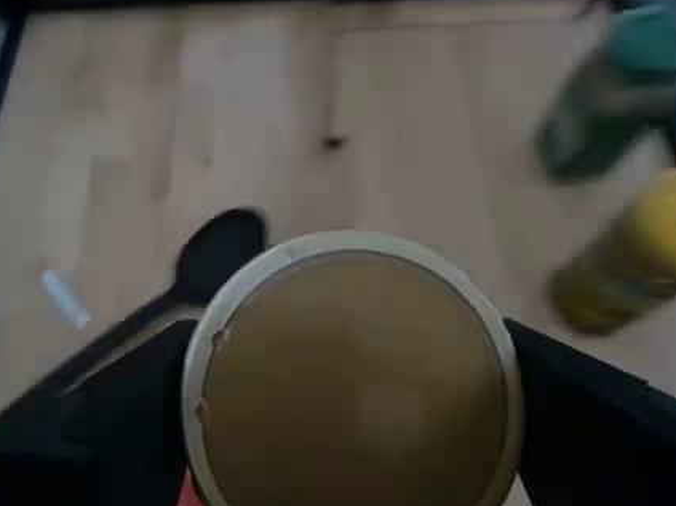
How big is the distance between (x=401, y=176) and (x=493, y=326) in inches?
10.98

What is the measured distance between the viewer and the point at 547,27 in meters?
0.432

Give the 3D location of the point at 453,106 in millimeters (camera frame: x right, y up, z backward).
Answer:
(85, 109, -395)

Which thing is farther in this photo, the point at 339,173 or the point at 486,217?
the point at 339,173

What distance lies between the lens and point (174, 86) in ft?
1.918

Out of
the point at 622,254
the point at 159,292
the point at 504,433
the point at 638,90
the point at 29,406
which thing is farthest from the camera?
the point at 159,292

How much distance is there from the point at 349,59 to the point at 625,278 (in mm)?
258

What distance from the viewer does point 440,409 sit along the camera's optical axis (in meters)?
0.091

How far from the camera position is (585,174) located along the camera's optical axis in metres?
0.354

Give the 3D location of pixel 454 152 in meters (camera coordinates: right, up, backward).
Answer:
(0.082, 0.072, -0.377)

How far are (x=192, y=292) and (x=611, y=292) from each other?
0.330 m

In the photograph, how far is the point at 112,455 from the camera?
0.198 feet

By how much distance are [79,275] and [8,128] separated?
8.44 inches

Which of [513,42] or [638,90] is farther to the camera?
[513,42]

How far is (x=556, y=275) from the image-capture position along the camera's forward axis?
328 mm

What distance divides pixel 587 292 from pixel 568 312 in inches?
1.11

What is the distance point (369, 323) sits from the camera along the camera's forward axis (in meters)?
0.095

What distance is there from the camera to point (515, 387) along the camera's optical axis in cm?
9.3

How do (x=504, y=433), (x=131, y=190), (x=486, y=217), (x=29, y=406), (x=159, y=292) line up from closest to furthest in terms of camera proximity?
(x=504, y=433) < (x=486, y=217) < (x=29, y=406) < (x=159, y=292) < (x=131, y=190)

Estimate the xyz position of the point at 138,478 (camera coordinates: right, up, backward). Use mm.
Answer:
(-27, -31, -68)

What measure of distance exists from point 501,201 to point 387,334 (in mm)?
289

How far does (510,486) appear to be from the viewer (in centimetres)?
9.0
